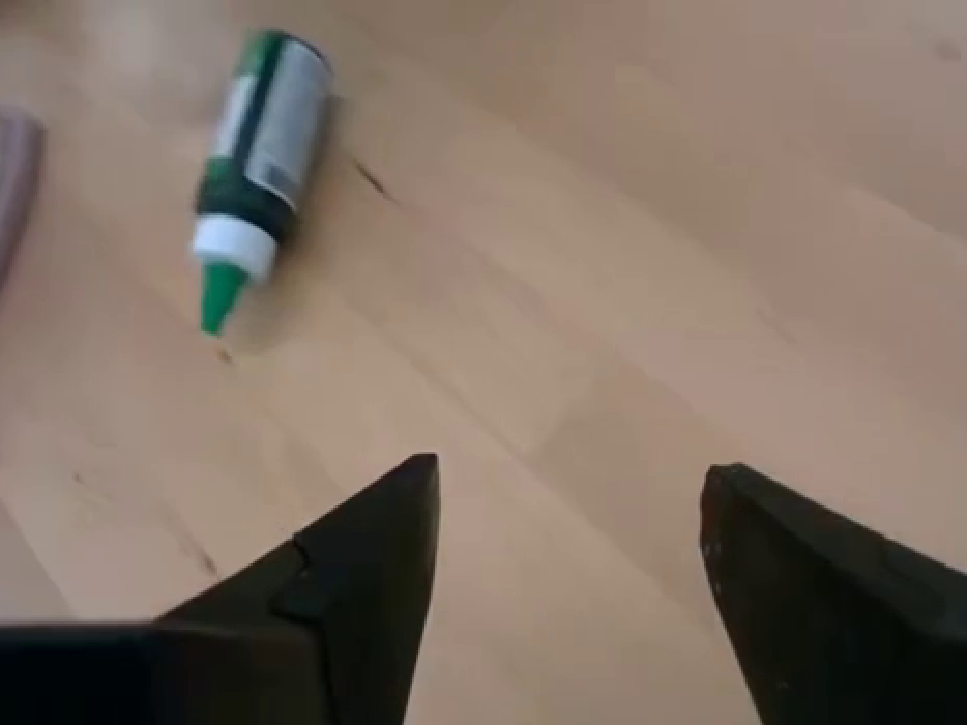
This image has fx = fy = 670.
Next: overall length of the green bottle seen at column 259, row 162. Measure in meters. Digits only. 0.118
